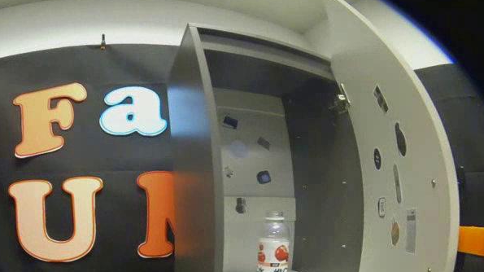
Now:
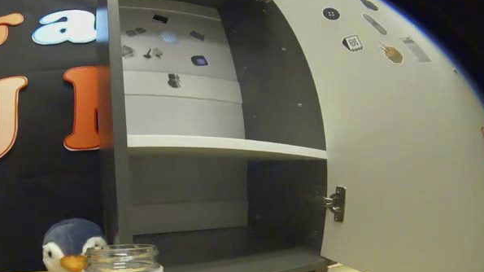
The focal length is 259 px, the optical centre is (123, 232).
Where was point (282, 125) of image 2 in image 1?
[325, 261]
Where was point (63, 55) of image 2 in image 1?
[134, 152]
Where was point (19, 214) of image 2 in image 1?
out of view
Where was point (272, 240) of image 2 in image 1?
out of view
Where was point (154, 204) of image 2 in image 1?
out of view
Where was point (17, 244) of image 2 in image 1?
out of view
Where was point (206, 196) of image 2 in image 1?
out of view
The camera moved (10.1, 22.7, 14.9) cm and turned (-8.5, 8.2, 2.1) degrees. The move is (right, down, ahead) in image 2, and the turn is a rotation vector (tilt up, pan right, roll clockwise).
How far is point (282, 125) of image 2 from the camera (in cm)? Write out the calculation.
Match in image 1: (325, 261)
Lens distortion: too large to triangulate
Depth: about 42.8 cm
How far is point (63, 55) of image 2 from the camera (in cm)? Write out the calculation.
Match in image 1: (134, 152)
Lens distortion: too large to triangulate
Depth: about 64.6 cm
